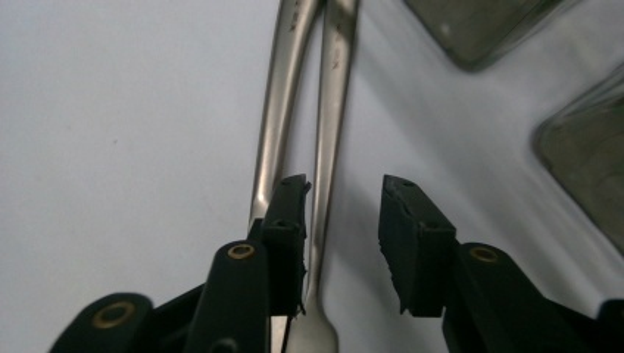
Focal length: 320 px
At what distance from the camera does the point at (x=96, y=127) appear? Approximately 13.6 centimetres.
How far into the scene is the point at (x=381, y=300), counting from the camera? Around 12.0 centimetres.
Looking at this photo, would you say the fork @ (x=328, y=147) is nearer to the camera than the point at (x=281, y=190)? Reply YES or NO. NO
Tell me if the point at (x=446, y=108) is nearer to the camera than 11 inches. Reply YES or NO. YES
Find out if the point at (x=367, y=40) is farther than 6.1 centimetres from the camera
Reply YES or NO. YES
